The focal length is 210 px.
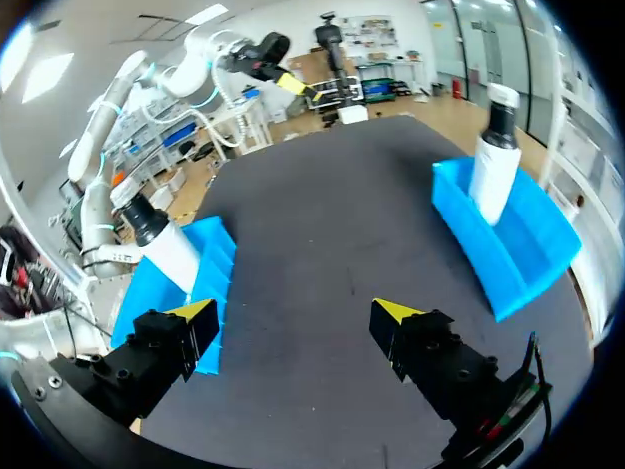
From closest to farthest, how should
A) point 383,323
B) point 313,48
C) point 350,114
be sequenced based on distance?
point 383,323, point 350,114, point 313,48

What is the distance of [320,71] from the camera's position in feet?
9.678

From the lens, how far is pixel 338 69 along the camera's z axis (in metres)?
1.820

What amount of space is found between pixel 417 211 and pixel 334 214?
5.40 inches

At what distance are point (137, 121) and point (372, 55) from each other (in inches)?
198.80

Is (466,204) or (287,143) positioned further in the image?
(287,143)

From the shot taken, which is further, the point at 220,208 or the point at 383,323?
the point at 220,208

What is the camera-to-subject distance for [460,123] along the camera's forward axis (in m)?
2.056

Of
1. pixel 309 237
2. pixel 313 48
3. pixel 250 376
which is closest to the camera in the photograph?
pixel 250 376

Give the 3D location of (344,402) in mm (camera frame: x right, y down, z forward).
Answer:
(34, 168, 161)

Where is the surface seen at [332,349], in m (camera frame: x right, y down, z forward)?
(0.023, 0.125, 0.205)

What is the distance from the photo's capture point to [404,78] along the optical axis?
3200 mm

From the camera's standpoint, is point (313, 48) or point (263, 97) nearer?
point (313, 48)

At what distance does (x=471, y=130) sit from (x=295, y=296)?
2.994m

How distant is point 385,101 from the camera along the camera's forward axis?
3.131m

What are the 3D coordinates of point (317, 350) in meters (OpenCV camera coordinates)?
(0.007, 0.127, 0.208)

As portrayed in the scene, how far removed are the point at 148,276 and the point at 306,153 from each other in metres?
0.469

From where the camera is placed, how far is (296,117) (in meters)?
3.460

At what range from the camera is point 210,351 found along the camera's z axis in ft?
0.677

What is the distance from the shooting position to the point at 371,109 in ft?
9.685

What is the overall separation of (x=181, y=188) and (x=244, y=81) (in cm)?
237.0

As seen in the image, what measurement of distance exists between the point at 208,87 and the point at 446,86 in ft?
16.278

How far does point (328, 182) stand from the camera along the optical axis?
1.363 feet
